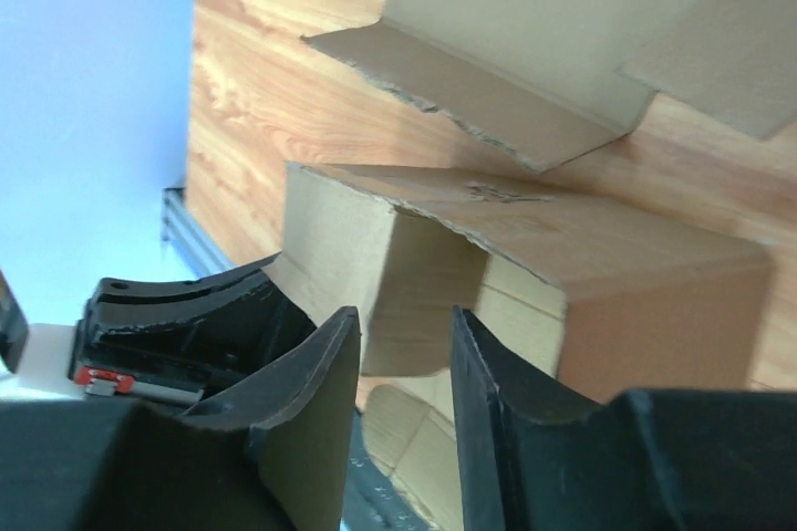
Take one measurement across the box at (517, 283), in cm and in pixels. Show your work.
True size ~ 20.1 cm
Edges: (278, 257), (761, 311)
Size in the image = sqrt((761 - 278)**2 + (311 - 257)**2) = 486 px
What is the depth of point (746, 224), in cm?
17.8
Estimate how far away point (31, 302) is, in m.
0.605
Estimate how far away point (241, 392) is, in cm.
8.2
